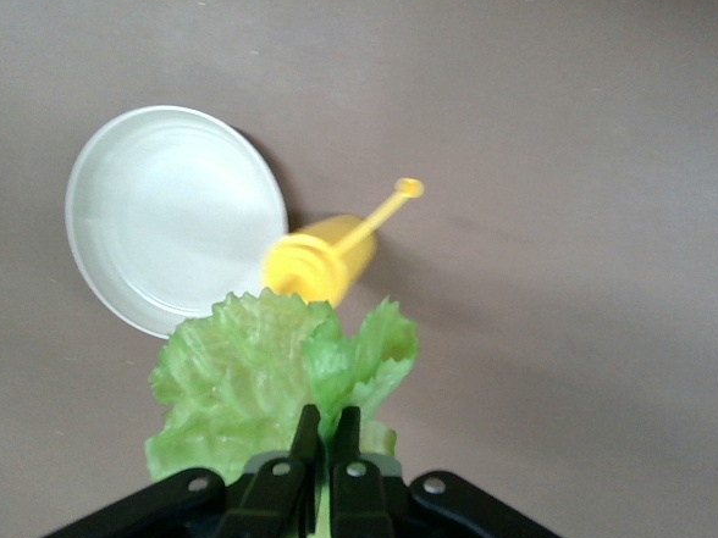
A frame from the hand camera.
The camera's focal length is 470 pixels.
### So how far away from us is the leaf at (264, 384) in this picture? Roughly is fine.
18 centimeters.

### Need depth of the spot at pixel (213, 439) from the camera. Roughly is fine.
17 centimeters.

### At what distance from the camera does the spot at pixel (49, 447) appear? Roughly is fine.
50 centimeters.

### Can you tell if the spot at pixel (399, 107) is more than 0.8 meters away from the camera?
No.

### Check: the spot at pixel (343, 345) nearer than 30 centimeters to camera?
Yes.

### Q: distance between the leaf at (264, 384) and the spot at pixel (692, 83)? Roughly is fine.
36 centimeters.

